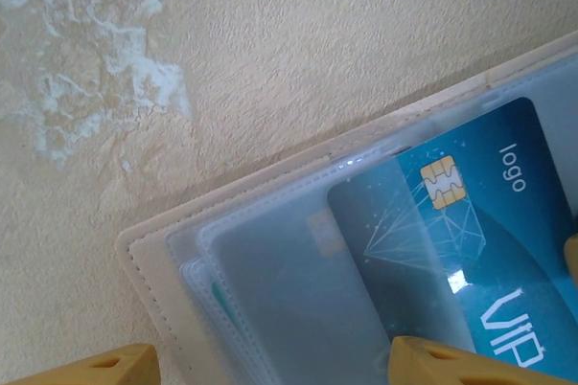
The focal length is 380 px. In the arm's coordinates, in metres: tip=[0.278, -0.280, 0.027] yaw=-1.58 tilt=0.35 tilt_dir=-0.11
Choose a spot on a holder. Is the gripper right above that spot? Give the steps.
Holder: pixel (171, 281)
Where the gripper would land: (269, 344)
Error right in the picture: about -0.027 m
Error up in the picture: about 0.016 m
Picture right, in the arm's axes = (cos(yaw), sin(yaw)) = (cos(-1.58), sin(-1.58)) = (-0.009, -1.000)
Picture up, in the arm's axes = (-sin(yaw), cos(yaw)) = (1.000, -0.009)
Move = error right * picture right + error up * picture up = -0.027 * (-0.009, -1.000) + 0.016 * (1.000, -0.009) = (0.016, 0.027) m
Target = tip + move = (0.278, -0.280) + (0.016, 0.027) = (0.294, -0.253) m
Distance to move = sqrt(0.016^2 + 0.027^2) = 0.031 m
Lined up (within 0.02 m)? 0.031 >= 0.02, so no
